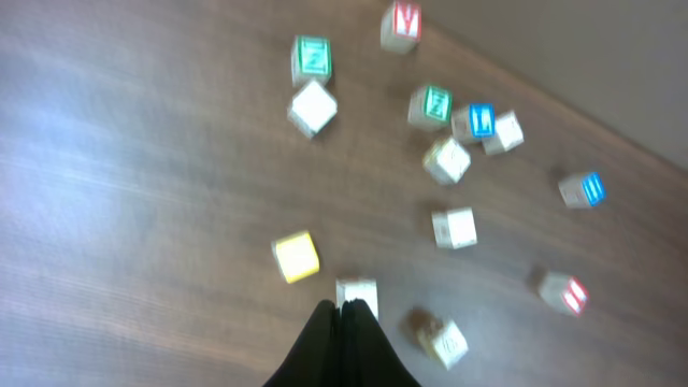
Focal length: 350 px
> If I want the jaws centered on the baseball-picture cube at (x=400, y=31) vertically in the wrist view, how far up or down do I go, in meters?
0.066 m up
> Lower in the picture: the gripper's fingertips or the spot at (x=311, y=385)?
the spot at (x=311, y=385)
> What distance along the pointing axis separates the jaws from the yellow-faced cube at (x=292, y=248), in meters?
around 0.165 m
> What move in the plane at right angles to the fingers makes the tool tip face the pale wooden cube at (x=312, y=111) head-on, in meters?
0.027 m to the left, then 0.005 m up
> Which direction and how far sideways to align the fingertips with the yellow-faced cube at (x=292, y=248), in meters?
0.042 m to the left
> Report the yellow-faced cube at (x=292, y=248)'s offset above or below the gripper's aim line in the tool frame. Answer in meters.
0.093 m down
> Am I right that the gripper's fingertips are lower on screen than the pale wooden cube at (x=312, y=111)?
yes
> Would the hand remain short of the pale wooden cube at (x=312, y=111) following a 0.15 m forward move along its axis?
yes
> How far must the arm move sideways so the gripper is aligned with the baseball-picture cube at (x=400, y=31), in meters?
0.053 m to the right
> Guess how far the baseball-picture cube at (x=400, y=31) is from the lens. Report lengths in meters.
around 0.330 m
